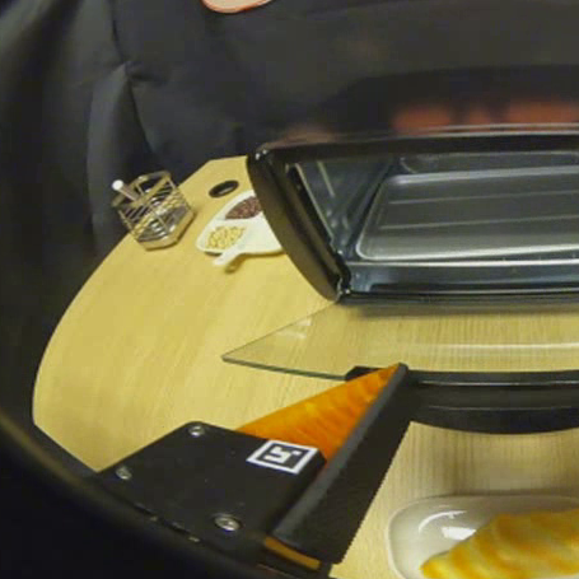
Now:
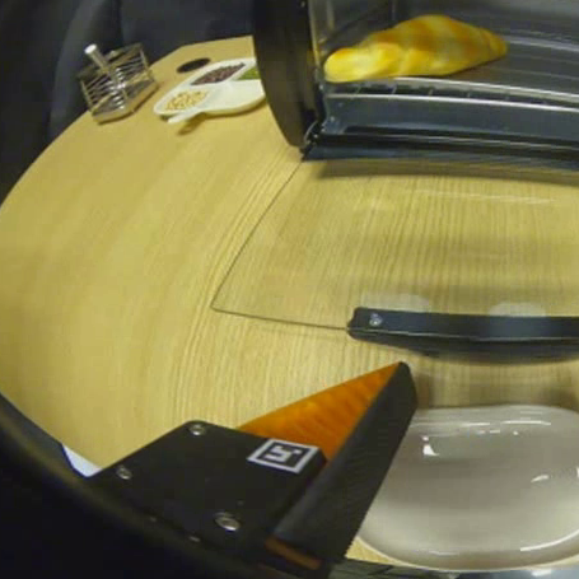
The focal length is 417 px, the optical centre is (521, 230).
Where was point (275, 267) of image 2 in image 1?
hidden
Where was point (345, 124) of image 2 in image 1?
[369, 281]
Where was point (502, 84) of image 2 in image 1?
[502, 234]
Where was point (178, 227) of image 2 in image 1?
[239, 363]
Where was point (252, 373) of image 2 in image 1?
hidden
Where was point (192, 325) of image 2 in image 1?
hidden
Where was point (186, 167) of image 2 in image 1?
[238, 306]
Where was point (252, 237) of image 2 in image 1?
[305, 377]
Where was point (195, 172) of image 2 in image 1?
[247, 312]
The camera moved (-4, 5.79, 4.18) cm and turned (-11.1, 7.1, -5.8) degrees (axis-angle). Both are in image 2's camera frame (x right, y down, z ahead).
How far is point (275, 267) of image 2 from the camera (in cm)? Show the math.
In image 1: hidden, so can't triangulate
Estimated depth ≈ 23.9 cm
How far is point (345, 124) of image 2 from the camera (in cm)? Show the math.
In image 1: (369, 281)
Lens distortion: too large to triangulate
Estimated depth ≈ 28.1 cm
